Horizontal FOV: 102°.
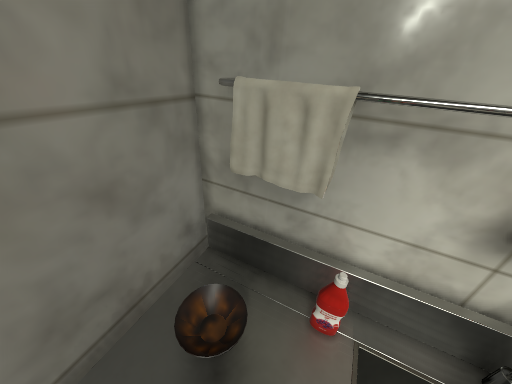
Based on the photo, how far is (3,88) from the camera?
0.945 feet

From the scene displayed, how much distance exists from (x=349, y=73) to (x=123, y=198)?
0.577 m

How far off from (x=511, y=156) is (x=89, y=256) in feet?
2.834

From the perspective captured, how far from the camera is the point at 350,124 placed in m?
0.468

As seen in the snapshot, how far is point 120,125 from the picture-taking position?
0.444m

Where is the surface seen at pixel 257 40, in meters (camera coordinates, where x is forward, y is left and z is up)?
(0.476, -0.003, 0.348)

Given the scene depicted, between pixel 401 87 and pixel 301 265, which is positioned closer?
pixel 401 87

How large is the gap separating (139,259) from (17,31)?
0.517m

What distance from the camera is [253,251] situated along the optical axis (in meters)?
0.728

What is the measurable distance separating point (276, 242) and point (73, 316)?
53.3 centimetres

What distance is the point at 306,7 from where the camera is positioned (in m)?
0.412

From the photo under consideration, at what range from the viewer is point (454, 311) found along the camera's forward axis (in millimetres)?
508

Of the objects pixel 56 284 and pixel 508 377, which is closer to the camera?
pixel 56 284

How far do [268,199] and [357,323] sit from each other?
45.3 centimetres

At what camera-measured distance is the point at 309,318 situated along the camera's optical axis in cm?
61.1

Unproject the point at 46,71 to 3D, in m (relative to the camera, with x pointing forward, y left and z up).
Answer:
(0.321, 0.325, 0.187)

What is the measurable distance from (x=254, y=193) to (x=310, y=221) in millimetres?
196

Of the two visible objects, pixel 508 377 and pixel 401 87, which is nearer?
pixel 401 87

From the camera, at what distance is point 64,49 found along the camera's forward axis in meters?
0.333

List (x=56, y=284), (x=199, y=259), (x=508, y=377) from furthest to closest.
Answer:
(x=199, y=259) > (x=508, y=377) > (x=56, y=284)

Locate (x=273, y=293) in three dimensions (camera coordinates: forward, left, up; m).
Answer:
(0.682, -0.058, -0.334)

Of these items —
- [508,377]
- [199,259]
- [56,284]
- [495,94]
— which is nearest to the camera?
[495,94]

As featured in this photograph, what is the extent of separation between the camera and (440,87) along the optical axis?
1.239 ft
